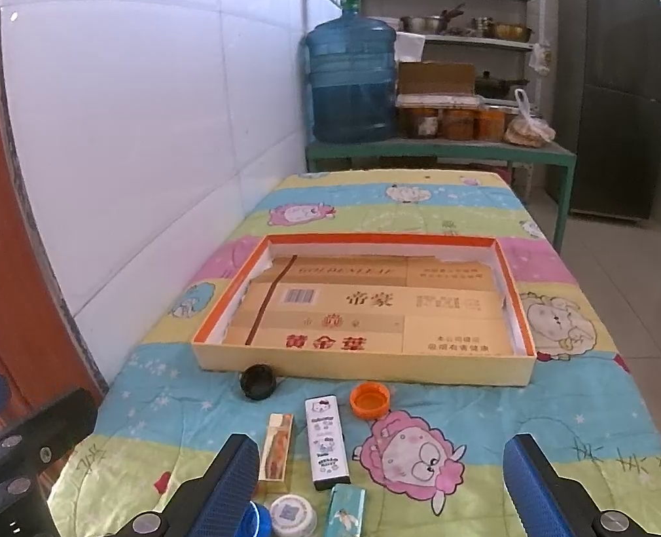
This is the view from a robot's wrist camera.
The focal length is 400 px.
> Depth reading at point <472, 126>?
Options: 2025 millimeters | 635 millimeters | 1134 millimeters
1134 millimeters
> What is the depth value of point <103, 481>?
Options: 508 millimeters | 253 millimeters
253 millimeters
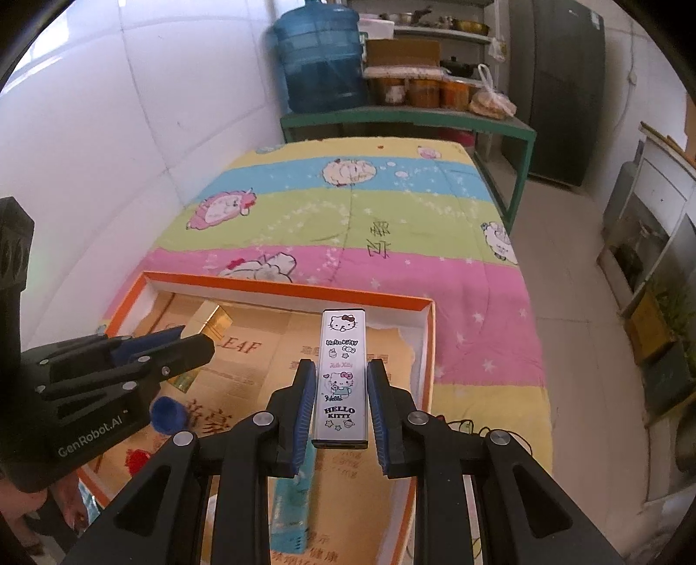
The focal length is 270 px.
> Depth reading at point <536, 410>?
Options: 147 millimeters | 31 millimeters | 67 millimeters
147 millimeters
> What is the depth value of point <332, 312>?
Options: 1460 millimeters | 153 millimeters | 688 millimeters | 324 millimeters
153 millimeters
